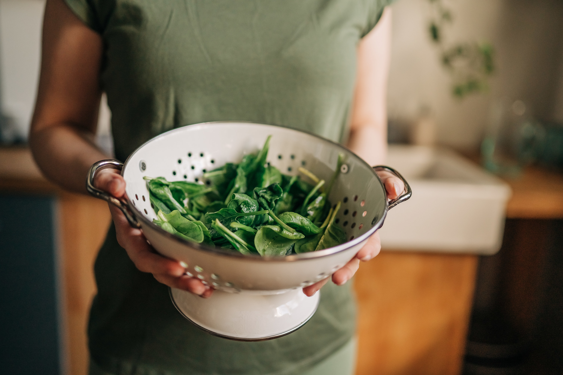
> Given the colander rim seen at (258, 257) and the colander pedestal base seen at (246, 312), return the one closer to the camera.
colander rim
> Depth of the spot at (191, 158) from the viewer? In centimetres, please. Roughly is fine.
57
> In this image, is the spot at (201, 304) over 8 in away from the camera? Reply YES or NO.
YES
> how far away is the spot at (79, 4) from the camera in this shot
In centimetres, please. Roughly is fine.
55
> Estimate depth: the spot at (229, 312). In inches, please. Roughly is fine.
19
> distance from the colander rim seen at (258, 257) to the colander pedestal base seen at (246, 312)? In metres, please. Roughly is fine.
0.12
